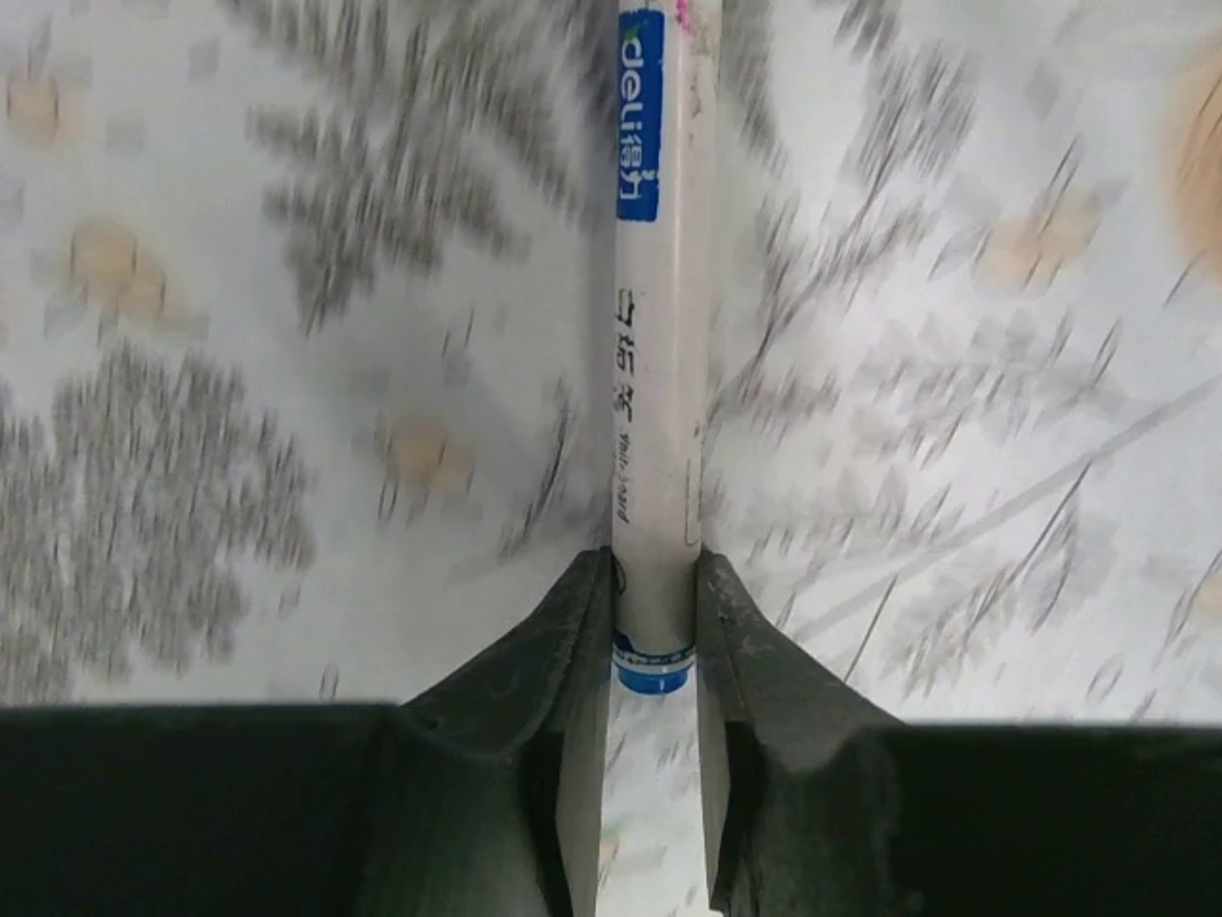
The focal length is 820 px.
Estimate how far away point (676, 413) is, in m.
0.13
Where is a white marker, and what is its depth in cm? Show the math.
Pixel: (657, 344)
Endpoints: (614, 324), (709, 328)
Size in the image = √((709 - 614)² + (328 - 324)²) = 95 px
True size ≈ 1.5 cm
Distance from the camera = focal length × true size / size in the image = 820 × 1.5 / 95 = 12.9 cm
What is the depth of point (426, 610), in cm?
15.7
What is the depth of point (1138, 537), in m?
0.15
